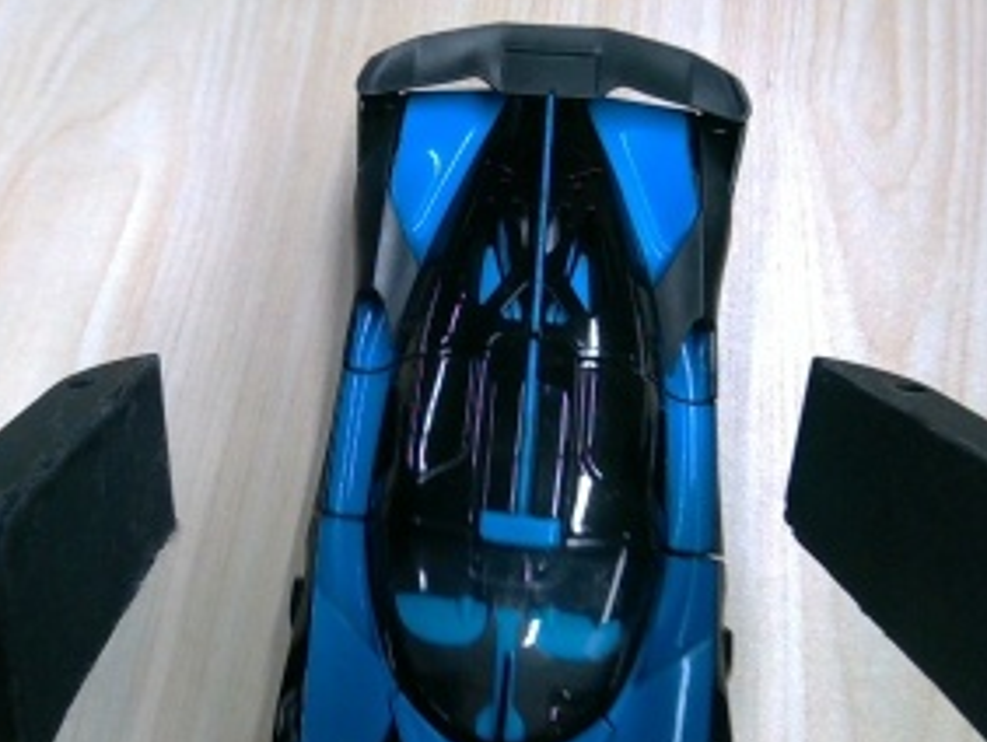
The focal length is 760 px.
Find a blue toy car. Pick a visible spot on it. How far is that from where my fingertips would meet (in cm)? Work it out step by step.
Where the fingertips would meet: at (481, 386), depth ≈ 11.2 cm
Blue toy car: at (509, 614), depth ≈ 10.5 cm
Forward = object depth - fingertip depth = 10.5 - 11.2 = -0.7 cm
Right of the fingertips ≈ 0.3 cm
Down from the fingertips ≈ 3.1 cm
Total distance = √(forward² + right² + down²) = √((-0.7)² + 0.3² + 3.1²) = 3.2 cm
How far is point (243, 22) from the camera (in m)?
0.18
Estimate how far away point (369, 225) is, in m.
0.13
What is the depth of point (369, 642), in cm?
10.8
